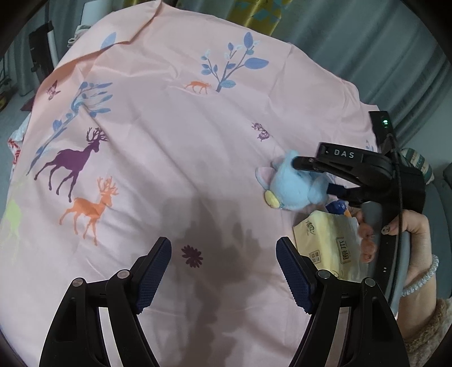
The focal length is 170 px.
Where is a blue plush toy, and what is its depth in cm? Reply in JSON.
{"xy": [291, 189], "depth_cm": 21.6}
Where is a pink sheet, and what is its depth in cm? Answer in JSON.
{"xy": [165, 101], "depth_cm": 28.1}
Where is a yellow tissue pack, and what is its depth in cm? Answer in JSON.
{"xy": [328, 238], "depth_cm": 18.4}
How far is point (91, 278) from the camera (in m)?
0.12
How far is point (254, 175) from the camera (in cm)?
26.7
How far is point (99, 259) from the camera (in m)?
0.13
